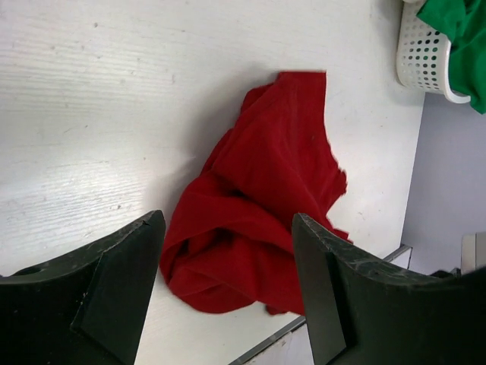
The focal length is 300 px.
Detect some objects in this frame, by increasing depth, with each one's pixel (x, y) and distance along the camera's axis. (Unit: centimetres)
- red cloth: [228, 246]; 25.4 cm
- white plastic basket: [423, 52]; 46.3 cm

